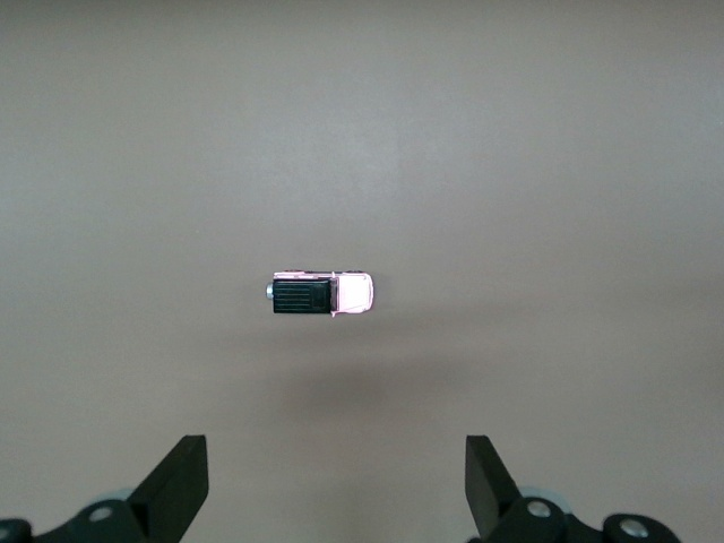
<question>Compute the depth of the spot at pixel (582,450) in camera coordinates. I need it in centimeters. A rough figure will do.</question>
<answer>~61 centimeters</answer>
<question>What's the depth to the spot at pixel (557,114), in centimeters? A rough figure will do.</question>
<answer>~55 centimeters</answer>
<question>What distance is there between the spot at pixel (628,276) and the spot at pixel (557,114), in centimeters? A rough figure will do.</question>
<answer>~23 centimeters</answer>
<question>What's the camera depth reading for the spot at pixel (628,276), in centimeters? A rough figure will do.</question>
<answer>~58 centimeters</answer>
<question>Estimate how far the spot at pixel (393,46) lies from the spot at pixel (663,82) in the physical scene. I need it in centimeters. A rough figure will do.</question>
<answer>~34 centimeters</answer>
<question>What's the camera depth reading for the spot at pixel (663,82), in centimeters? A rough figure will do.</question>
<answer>~54 centimeters</answer>
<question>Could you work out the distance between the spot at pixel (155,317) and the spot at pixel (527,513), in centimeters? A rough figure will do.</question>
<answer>~57 centimeters</answer>
